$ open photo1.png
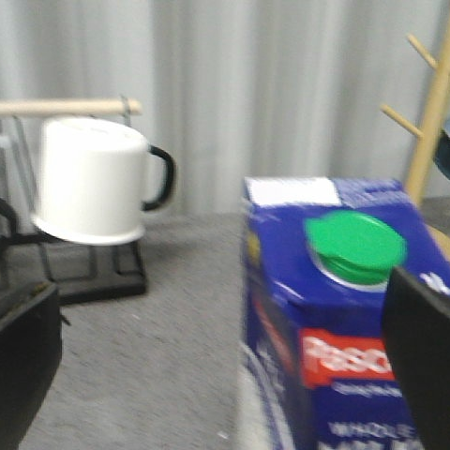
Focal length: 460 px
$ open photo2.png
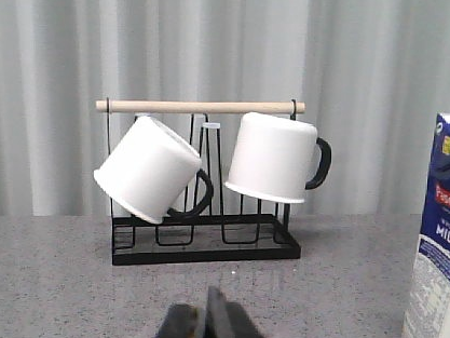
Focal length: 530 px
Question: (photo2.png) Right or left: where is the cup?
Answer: left

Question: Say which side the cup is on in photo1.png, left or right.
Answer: left

